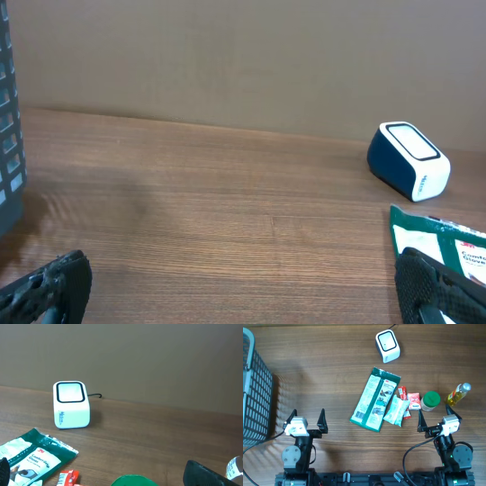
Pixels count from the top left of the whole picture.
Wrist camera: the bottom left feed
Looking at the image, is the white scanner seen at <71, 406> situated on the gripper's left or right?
left
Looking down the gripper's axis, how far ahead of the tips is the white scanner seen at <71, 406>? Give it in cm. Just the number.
33.0
